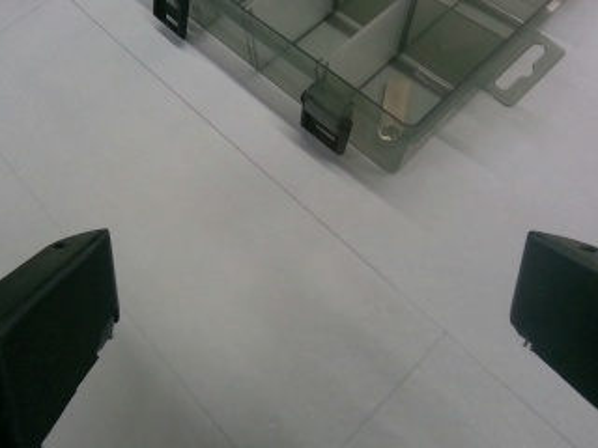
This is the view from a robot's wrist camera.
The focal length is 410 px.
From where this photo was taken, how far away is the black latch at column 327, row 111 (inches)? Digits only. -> 7.1
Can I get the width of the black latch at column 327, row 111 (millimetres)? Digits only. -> 28
